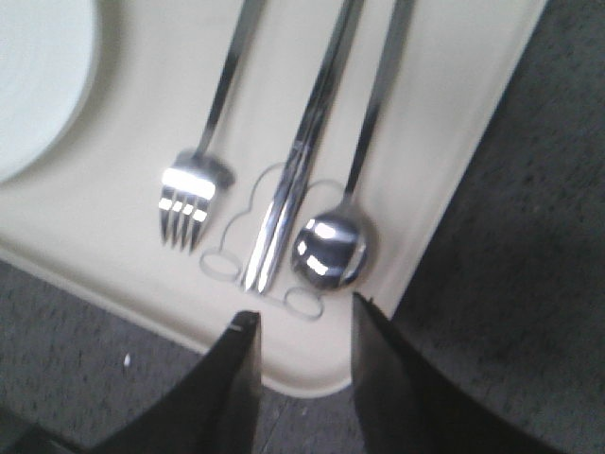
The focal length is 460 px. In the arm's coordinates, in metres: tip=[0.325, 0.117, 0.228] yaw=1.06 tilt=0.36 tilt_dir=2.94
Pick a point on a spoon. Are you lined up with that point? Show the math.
Spoon: pixel (333, 246)
Going straight down, the gripper lands at: (335, 278)
Gap right in the picture: about -0.001 m
Gap up in the picture: about 0.016 m
Picture right, in the arm's axes = (cos(yaw), sin(yaw)) = (cos(1.06), sin(1.06)) = (0.489, 0.872)
Picture up, in the arm's axes = (-sin(yaw), cos(yaw)) = (-0.872, 0.489)
Move = gap right * picture right + gap up * picture up = -0.001 * (0.489, 0.872) + 0.016 * (-0.872, 0.489) = (-0.014, 0.007) m
New position = tip + move = (0.325, 0.117) + (-0.014, 0.007) = (0.311, 0.124) m
Length of the move = sqrt((-0.014)^2 + 0.007^2) = 0.016 m
Lined up (within 0.02 m)? 0.016 < 0.02, so yes
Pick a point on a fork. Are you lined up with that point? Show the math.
Fork: pixel (192, 182)
Going straight down, the gripper lands at: (335, 278)
Gap right in the picture: about -0.070 m
Gap up in the picture: about 0.049 m
Picture right, in the arm's axes = (cos(yaw), sin(yaw)) = (cos(1.06), sin(1.06)) = (0.489, 0.872)
Picture up, in the arm's axes = (-sin(yaw), cos(yaw)) = (-0.872, 0.489)
Move = gap right * picture right + gap up * picture up = -0.070 * (0.489, 0.872) + 0.049 * (-0.872, 0.489) = (-0.077, -0.037) m
New position = tip + move = (0.325, 0.117) + (-0.077, -0.037) = (0.248, 0.080) m
Length of the move = sqrt((-0.077)^2 + (-0.037)^2) = 0.085 m
Lined up (within 0.02 m)? 0.085 >= 0.02, so no
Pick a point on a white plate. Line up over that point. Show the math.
White plate: pixel (47, 37)
Going straight down, the gripper lands at: (335, 278)
Gap right in the picture: about -0.141 m
Gap up in the picture: about 0.123 m
Picture right, in the arm's axes = (cos(yaw), sin(yaw)) = (cos(1.06), sin(1.06)) = (0.489, 0.872)
Picture up, in the arm's axes = (-sin(yaw), cos(yaw)) = (-0.872, 0.489)
Move = gap right * picture right + gap up * picture up = -0.141 * (0.489, 0.872) + 0.123 * (-0.872, 0.489) = (-0.176, -0.063) m
New position = tip + move = (0.325, 0.117) + (-0.176, -0.063) = (0.149, 0.054) m
Length of the move = sqrt((-0.176)^2 + (-0.063)^2) = 0.187 m
Lined up before the move (within 0.02 m)? 0.187 >= 0.02, so no
